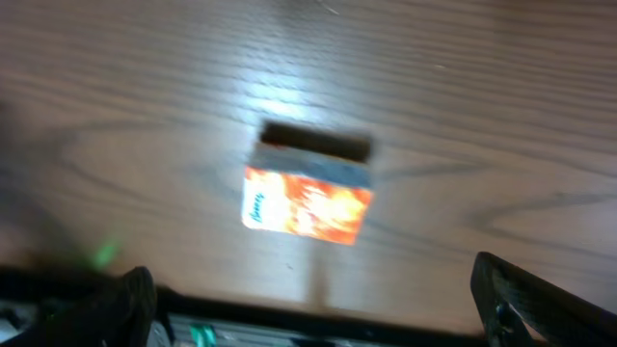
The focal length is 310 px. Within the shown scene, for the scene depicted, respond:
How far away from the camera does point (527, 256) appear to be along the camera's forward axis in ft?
0.788

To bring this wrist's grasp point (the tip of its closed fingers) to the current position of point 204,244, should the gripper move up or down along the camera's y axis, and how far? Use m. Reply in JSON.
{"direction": "down", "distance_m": 0.027}

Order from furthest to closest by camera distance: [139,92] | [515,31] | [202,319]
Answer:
[202,319] → [139,92] → [515,31]

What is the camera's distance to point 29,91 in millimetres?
193

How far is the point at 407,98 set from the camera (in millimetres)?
175

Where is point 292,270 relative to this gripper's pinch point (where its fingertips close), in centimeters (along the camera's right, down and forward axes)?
(-1.2, 5.3, 18.3)

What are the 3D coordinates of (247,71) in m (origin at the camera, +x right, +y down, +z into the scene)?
(-0.033, -0.056, 0.174)

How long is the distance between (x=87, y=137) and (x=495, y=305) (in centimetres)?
24.4

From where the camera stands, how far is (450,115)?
178 millimetres

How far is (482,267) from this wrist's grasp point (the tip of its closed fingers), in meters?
0.052

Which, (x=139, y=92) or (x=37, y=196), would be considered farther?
(x=37, y=196)

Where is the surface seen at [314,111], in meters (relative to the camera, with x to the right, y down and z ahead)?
(0.005, -0.036, 0.184)

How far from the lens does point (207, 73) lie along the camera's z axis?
17.6cm

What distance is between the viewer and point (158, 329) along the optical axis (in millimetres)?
315

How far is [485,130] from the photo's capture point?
7.14 inches

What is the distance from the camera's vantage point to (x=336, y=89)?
17.5 cm

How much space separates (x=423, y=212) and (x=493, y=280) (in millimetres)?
144

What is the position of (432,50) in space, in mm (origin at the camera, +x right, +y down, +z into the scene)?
(64, -62, 158)

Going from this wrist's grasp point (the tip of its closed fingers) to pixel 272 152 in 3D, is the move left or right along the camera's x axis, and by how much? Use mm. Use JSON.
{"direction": "left", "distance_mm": 20}

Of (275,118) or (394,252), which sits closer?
(275,118)

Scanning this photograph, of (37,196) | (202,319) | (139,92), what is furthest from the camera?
(202,319)

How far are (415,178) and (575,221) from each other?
0.390ft

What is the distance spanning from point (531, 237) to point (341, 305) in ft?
0.566

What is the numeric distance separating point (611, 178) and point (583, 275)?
0.100m

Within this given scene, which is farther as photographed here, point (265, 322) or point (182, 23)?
point (265, 322)

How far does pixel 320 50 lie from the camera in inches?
6.43

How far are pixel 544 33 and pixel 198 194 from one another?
0.748 ft
